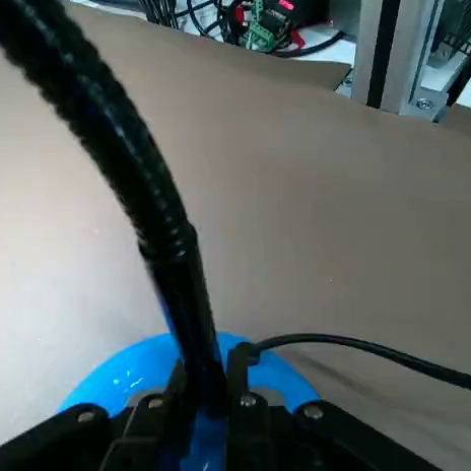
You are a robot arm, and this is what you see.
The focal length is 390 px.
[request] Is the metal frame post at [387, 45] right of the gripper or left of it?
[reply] Right.
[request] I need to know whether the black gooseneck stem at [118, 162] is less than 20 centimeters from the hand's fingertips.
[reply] Yes.
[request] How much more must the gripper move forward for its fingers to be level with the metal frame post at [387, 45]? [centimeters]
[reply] 11.6 centimeters.
